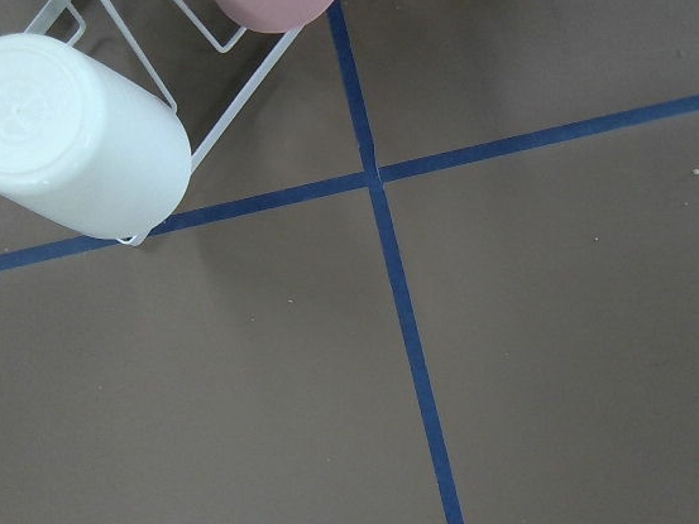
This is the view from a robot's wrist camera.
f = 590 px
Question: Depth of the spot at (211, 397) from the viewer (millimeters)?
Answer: 357

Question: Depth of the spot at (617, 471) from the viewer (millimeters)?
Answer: 352

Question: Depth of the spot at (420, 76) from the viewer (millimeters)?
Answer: 367

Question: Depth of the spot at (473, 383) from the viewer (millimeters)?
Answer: 356

